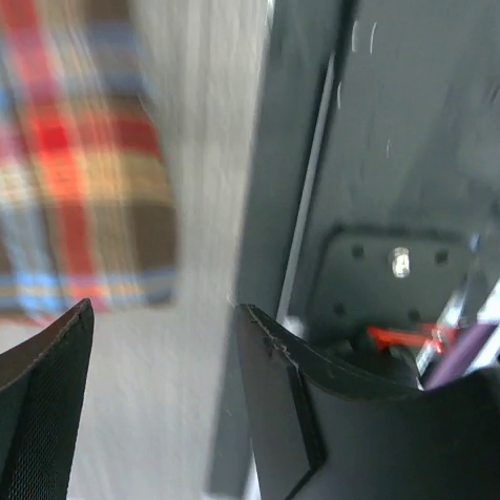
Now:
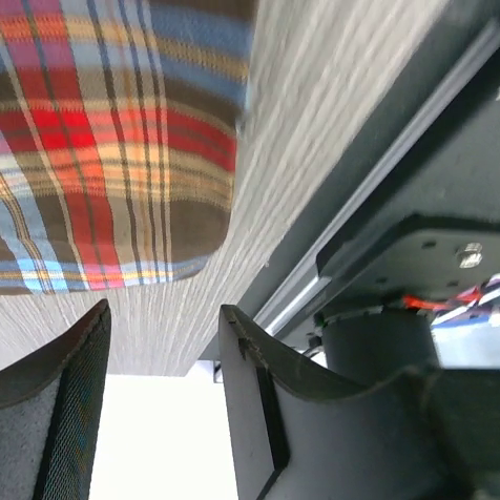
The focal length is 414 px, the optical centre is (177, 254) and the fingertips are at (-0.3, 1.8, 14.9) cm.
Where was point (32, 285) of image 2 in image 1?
[28, 303]
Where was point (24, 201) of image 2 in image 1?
[22, 205]
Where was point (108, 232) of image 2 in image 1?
[87, 239]
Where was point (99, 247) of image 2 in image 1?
[81, 255]
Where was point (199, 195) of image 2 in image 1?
[149, 197]
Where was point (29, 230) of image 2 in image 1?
[27, 237]
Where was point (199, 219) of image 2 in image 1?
[155, 224]
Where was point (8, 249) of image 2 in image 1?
[11, 259]
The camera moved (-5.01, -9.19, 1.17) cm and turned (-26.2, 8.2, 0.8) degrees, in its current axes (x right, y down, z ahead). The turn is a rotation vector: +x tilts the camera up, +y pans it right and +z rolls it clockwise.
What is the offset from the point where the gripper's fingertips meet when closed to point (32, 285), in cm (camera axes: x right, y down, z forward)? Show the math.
Match in image 1: (28, 303)
Lens distortion: small
With the camera's turn undone = (28, 303) rotated by (26.2, -8.2, -0.8) degrees = (-55, 107)
Shift in y = 107 - 285 = -178 px
Pixels from centre = 107 - 254 = -147 px
Depth = (focal length * move down - pixels from centre * move ahead) / shift = (414 * (-9.19) - (-147) * 1.17) / (-178) = (-3804.66 - (-171.99)) / (-178) = -3632.67 / (-178) = 20.4 cm
Right of the camera = (x - centre x) * depth / focal length = (32 - 177) * 20.4 / 414 = -7.1 cm
Down from the camera = (y - centre y) * depth / focal length = (285 - 254) * 20.4 / 414 = 1.5 cm
From the fingertips = (right, down, depth) - fingertips = (-7.1, 1.5, 20.4) - (-0.3, 1.8, 14.9) = (-6.8, -0.3, 5.5) cm
Between the fingers? no
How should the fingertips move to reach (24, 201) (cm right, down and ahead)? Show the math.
Match in image 1: (22, 205)
Lens distortion: small
With the camera's turn undone = (22, 205) rotated by (26.2, -8.2, -0.8) degrees = (-92, -25)
Shift in y = -25 - 201 = -226 px
Pixels from centre = -25 - 254 = -279 px
Depth = (focal length * move down - pixels from centre * move ahead) / shift = (414 * (-9.19) - (-279) * 1.17) / (-226) = (-3804.66 - (-326.43)) / (-226) = -3478.23 / (-226) = 15.4 cm
Right of the camera = (x - centre x) * depth / focal length = (24 - 177) * 15.4 / 414 = -5.7 cm
Down from the camera = (y - centre y) * depth / focal length = (201 - 254) * 15.4 / 414 = -2.0 cm
From the fingertips = (right, down, depth) - fingertips = (-5.7, -2.0, 15.4) - (-0.3, 1.8, 14.9) = (-5.4, -3.8, 0.5) cm
Between the fingers? no
